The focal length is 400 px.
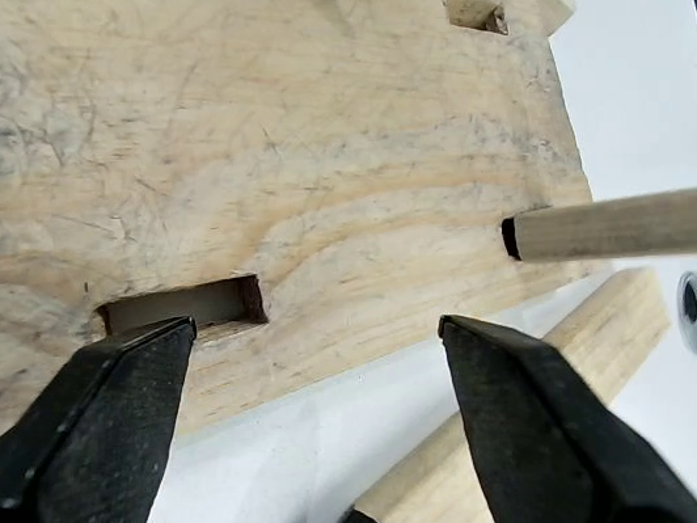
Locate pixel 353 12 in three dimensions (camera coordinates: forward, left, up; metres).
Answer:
(0.146, -0.001, 0.084)

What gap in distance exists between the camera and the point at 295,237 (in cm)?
12.0

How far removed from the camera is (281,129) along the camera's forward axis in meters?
0.12

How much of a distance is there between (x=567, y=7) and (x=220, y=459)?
10.57 inches

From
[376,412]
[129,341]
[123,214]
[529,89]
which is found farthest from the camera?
[529,89]

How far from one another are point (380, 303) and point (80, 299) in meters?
0.09

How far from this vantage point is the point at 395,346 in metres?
0.14

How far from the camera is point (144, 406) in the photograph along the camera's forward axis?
0.07m

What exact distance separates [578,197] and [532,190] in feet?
0.11

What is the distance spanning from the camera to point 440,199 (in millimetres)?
153

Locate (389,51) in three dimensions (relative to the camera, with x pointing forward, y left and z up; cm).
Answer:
(15.3, -1.4, 7.4)

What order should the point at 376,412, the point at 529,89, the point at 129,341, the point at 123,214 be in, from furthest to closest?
1. the point at 529,89
2. the point at 376,412
3. the point at 123,214
4. the point at 129,341

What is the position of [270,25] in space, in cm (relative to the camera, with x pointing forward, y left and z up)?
(12.8, 2.4, 7.1)

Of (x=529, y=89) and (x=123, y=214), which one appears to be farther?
(x=529, y=89)

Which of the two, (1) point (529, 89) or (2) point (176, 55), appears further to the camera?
(1) point (529, 89)

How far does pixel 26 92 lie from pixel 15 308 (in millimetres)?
50

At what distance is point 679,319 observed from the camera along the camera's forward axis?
0.27m

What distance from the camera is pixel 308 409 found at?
12.0 centimetres

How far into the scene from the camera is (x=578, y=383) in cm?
6.4

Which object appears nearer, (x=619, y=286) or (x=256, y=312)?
(x=256, y=312)

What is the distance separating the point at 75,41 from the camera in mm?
98

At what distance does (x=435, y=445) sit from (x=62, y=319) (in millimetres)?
122

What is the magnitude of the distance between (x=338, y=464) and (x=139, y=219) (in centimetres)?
9.3
